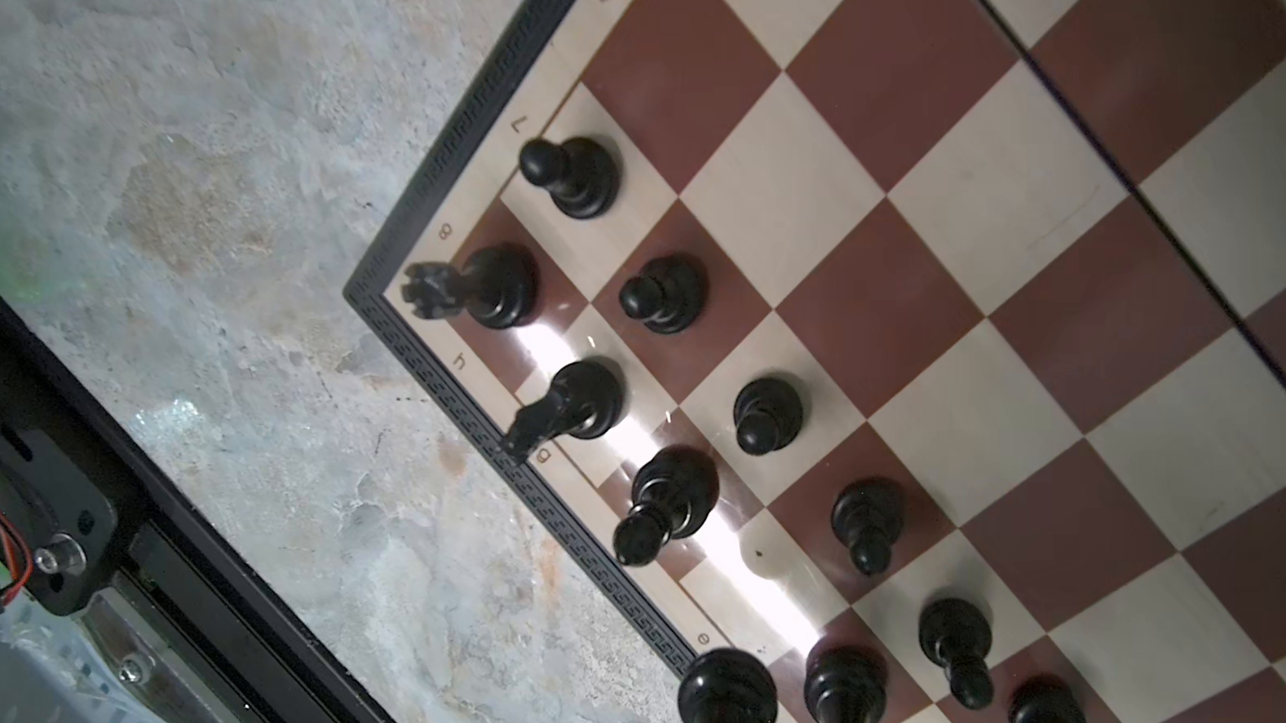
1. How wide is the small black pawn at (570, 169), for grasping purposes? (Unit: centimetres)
2.1 cm.
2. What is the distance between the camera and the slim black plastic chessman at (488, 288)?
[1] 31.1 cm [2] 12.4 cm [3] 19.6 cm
[2] 12.4 cm
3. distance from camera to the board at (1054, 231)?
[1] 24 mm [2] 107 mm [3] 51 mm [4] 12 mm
[2] 107 mm
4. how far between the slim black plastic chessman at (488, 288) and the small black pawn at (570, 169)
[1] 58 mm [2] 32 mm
[2] 32 mm
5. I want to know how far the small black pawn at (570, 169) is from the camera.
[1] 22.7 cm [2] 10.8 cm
[2] 10.8 cm
